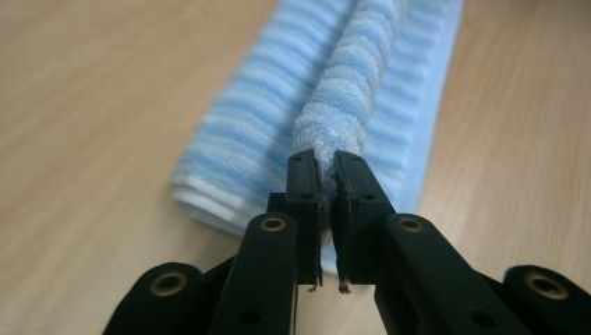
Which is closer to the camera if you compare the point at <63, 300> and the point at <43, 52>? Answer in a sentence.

The closer one is the point at <63, 300>.

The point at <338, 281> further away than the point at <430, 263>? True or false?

true

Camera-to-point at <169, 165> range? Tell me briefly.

Roughly 7 inches.

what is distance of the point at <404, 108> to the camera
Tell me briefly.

Estimated at 8 inches.

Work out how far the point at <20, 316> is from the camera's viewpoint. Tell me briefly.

Looks like 6 inches.

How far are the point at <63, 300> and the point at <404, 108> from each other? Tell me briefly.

Around 9 inches, point to point.

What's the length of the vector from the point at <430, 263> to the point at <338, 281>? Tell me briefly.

Approximately 4 inches.

